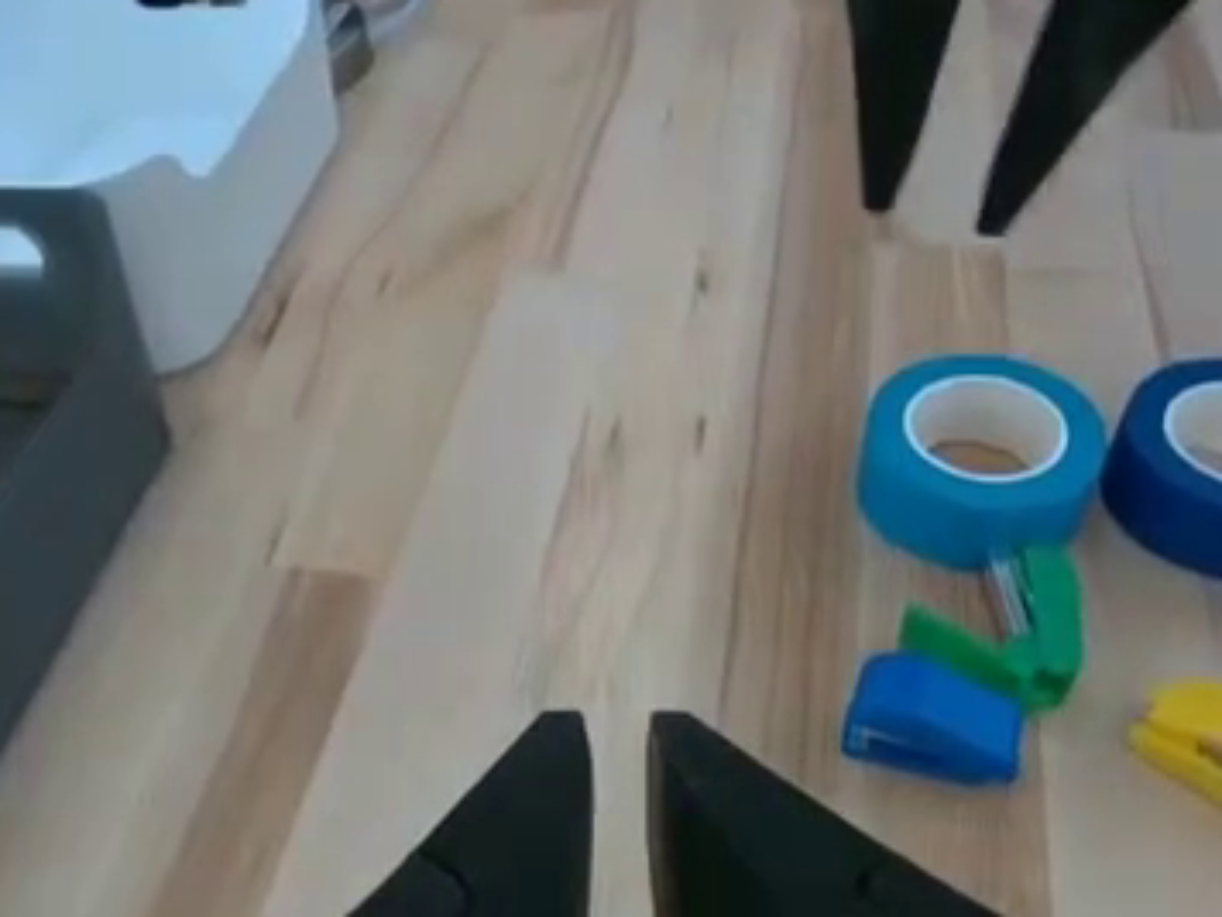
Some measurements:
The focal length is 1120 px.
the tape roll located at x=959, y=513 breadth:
5.9 centimeters
